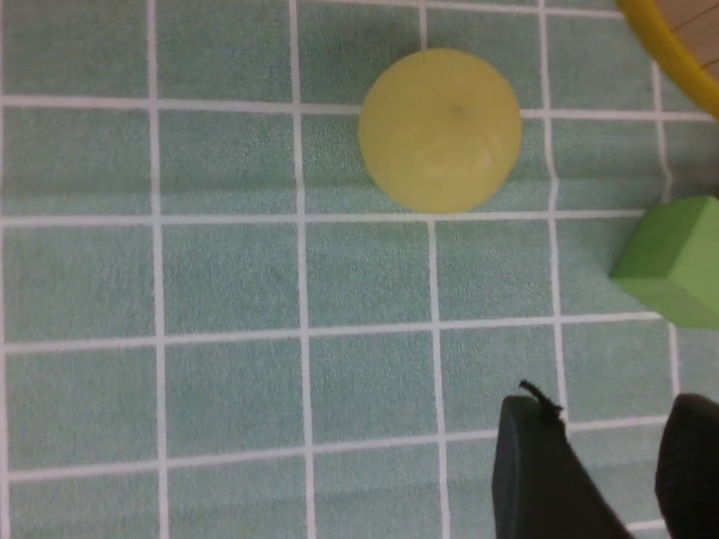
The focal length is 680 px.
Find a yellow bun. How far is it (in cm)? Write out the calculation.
Pixel: (439, 128)
Opposite edges: (439, 49), (439, 212)
Size in pixels = 212 - 49 = 163 px
Actual size ≈ 5.2 cm
Depth = focal length × actual size / size in pixels = 680 × 5.2 / 163 = 21.7 cm
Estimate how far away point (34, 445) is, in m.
0.214
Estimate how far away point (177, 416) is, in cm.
22.3
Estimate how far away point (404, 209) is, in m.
0.243
